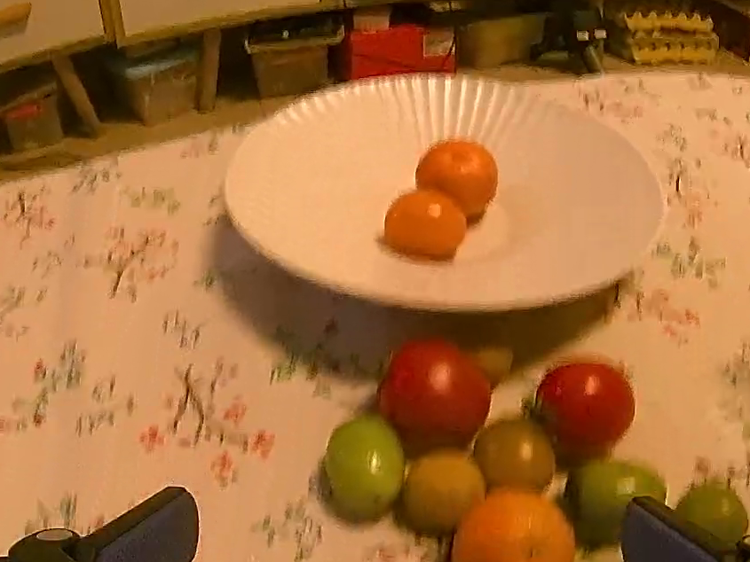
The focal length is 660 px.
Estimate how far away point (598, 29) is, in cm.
122.0
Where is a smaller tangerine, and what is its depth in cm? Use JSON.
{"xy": [427, 225], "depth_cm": 29.5}
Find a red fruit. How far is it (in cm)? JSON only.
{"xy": [437, 394], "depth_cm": 22.7}
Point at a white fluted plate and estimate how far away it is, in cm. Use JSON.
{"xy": [313, 177], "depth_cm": 32.8}
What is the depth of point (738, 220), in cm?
34.4
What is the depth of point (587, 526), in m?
0.21
